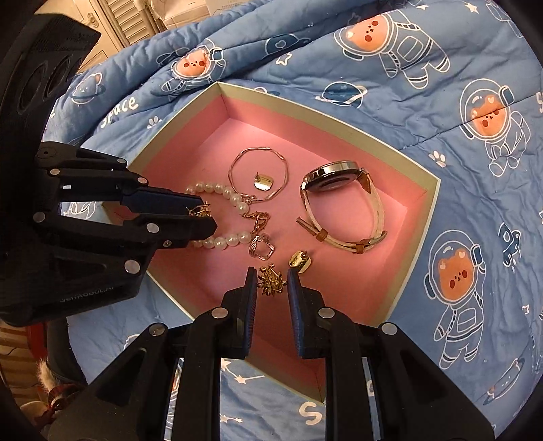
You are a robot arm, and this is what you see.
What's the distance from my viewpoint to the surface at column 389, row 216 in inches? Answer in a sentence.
Measured from the camera, the surface at column 389, row 216 is 5.7 inches away.
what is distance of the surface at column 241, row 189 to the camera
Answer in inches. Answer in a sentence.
The z-distance from the camera to the surface at column 241, row 189 is 6.6 inches.
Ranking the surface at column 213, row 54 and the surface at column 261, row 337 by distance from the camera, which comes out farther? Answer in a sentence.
Of the surface at column 213, row 54 and the surface at column 261, row 337, the one with the larger depth is the surface at column 213, row 54.
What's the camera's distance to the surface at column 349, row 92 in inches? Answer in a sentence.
Relative to the camera, the surface at column 349, row 92 sits at a depth of 7.2 inches.
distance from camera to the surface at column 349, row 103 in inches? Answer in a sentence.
The camera sees the surface at column 349, row 103 at a depth of 7.4 inches.
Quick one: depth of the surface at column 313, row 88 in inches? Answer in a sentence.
In camera coordinates, the surface at column 313, row 88 has a depth of 7.8 inches.
